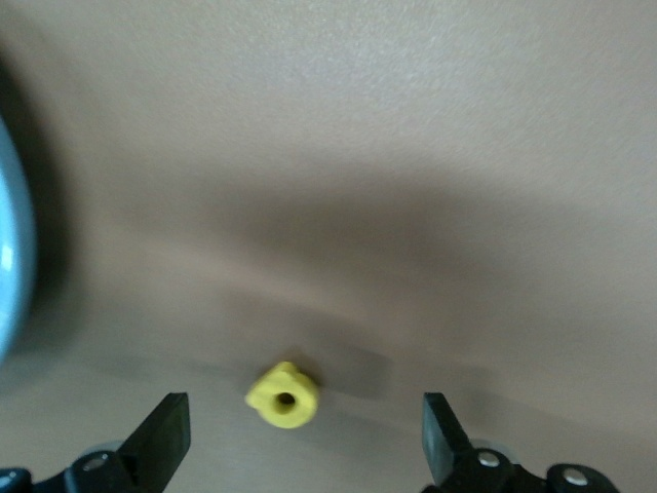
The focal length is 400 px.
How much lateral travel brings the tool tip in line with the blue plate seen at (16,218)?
Roughly 9.2cm to the left for the blue plate seen at (16,218).
